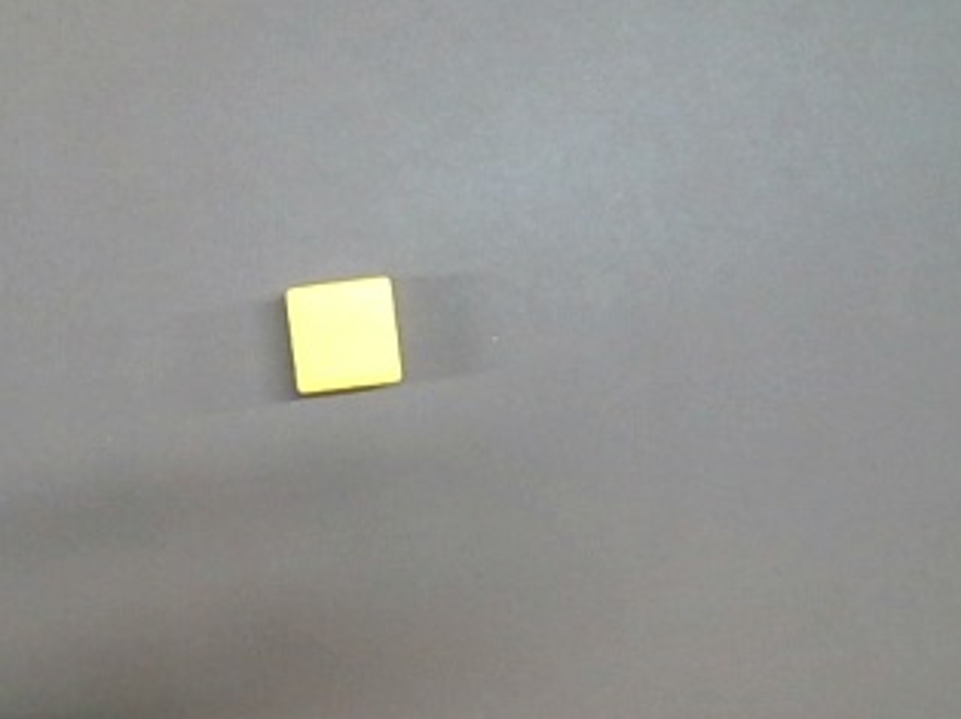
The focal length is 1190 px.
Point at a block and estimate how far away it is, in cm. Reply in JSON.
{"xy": [344, 335], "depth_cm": 57.2}
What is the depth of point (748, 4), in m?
0.586
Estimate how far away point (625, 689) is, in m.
0.637
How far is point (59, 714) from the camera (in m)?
0.639
